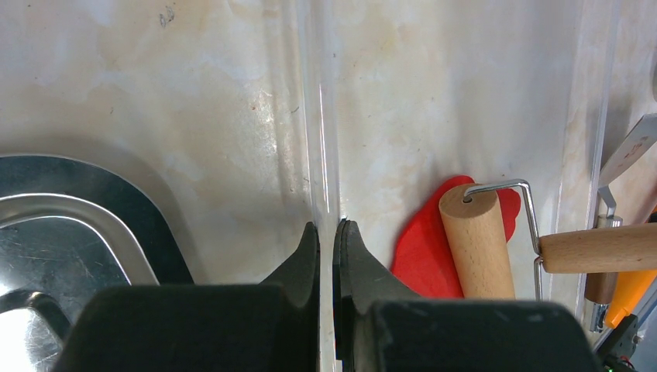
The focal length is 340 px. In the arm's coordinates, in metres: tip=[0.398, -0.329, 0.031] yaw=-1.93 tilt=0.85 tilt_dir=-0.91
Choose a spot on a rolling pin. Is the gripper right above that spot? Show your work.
Rolling pin: at (598, 249)
Going straight down, the gripper lands at: (319, 222)
Error right in the image ≈ 0.130 m
Error up in the image ≈ -0.017 m
Image right, in the arm's axes = (cos(yaw), sin(yaw)) = (cos(-1.93), sin(-1.93)) = (-0.352, -0.936)
Image up, in the arm's axes = (-sin(yaw), cos(yaw)) = (0.936, -0.352)
Move = error right · image right + error up · image up = 0.130 · (-0.352, -0.936) + (-0.017) · (0.936, -0.352) = (-0.062, -0.116) m
Goal = tip + move = (0.398, -0.329) + (-0.062, -0.116) = (0.336, -0.445) m
Length of the move = √((-0.062)² + (-0.116)²) = 0.132 m
Lined up (within 0.02 m)? 0.132 ≥ 0.02, so no
